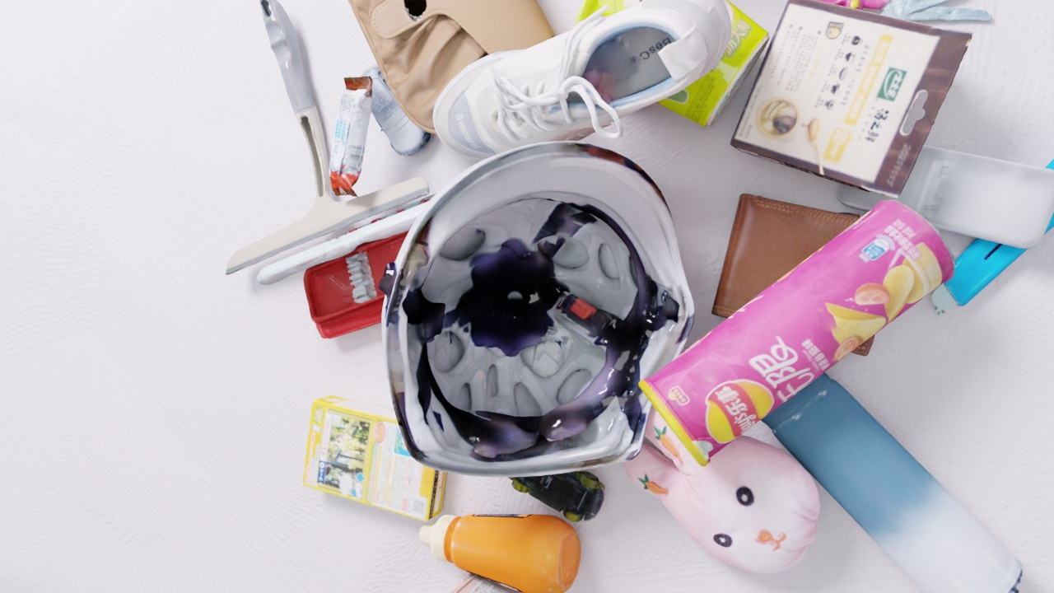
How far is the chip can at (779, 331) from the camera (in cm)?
51.5
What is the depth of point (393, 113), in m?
0.677
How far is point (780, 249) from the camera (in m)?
0.563
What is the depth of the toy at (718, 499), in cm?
58.9
